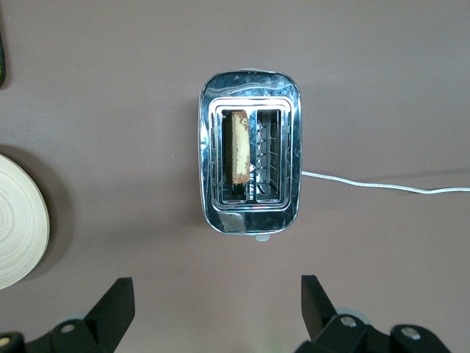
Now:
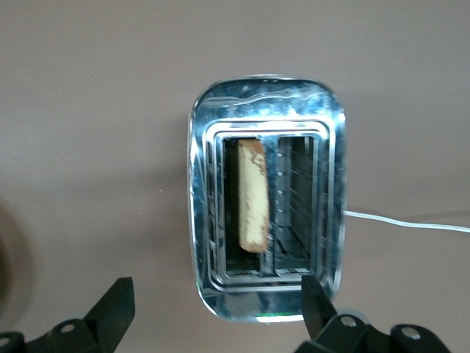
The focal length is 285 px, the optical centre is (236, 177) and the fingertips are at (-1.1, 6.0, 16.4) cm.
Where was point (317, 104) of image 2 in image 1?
[282, 88]
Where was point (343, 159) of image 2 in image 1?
[300, 125]
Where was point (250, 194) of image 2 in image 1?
[238, 142]
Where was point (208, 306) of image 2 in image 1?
[211, 224]
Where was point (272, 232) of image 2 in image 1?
[254, 172]
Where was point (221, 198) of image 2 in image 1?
[220, 150]
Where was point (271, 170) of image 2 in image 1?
[252, 131]
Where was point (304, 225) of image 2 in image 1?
[277, 172]
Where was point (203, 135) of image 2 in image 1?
[208, 108]
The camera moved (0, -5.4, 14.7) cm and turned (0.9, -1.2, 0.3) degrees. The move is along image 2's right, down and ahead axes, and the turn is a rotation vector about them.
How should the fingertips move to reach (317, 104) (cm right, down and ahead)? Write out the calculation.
Match in image 1: (282, 88)
Lens distortion: small
With the camera's turn undone = (282, 88) rotated by (-0.9, 1.2, -0.3) degrees = (287, 92)
Shift in x = 287 - 317 = -30 px
Pixels from centre = 287 - 236 = 51 px
Depth = (focal length * move right - pixels from centre * move ahead) / shift = (285 * 0 - 51 * 14.7) / (-30) = (0 - 749.7) / (-30) = -749.7 / (-30) = 25.0 cm
Right of the camera = (x - centre x) * depth / focal length = (317 - 236) * 25.0 / 285 = 7.1 cm
Down from the camera = (y - centre y) * depth / focal length = (104 - 177) * 25.0 / 285 = -6.4 cm
From the fingertips = (right, down, depth) - fingertips = (7.1, -6.4, 25.0) - (-1.1, 6.0, 16.4) = (8.2, -12.4, 8.6) cm
Between the fingers? no
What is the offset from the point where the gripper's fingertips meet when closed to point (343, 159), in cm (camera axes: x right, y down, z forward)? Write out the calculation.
Match in image 1: (300, 125)
Lens distortion: small
With the camera's turn undone = (300, 125) rotated by (-0.9, 1.2, -0.3) degrees = (306, 129)
Shift in x = 306 - 343 = -37 px
Pixels from centre = 306 - 236 = 70 px
Depth = (focal length * move right - pixels from centre * move ahead) / shift = (285 * 0 - 70 * 14.7) / (-37) = (0 - 1029) / (-37) = -1029 / (-37) = 27.8 cm
Right of the camera = (x - centre x) * depth / focal length = (343 - 236) * 27.8 / 285 = 10.4 cm
Down from the camera = (y - centre y) * depth / focal length = (159 - 177) * 27.8 / 285 = -1.8 cm
From the fingertips = (right, down, depth) - fingertips = (10.4, -1.8, 27.8) - (-1.1, 6.0, 16.4) = (11.5, -7.8, 11.4) cm
Between the fingers? no
